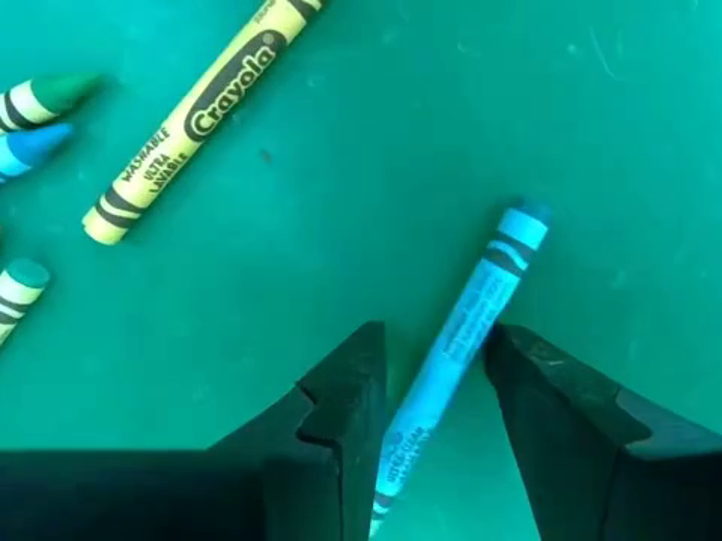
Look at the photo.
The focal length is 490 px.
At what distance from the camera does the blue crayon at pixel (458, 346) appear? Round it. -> 10 cm.
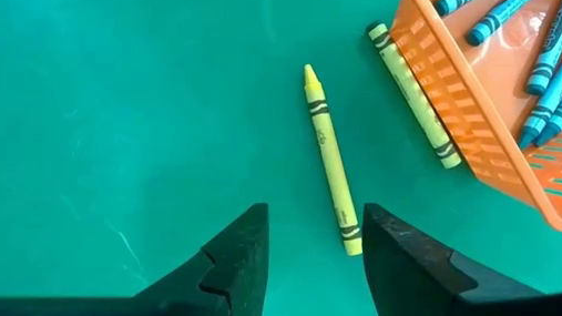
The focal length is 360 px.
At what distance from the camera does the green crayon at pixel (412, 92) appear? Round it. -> 17 cm.
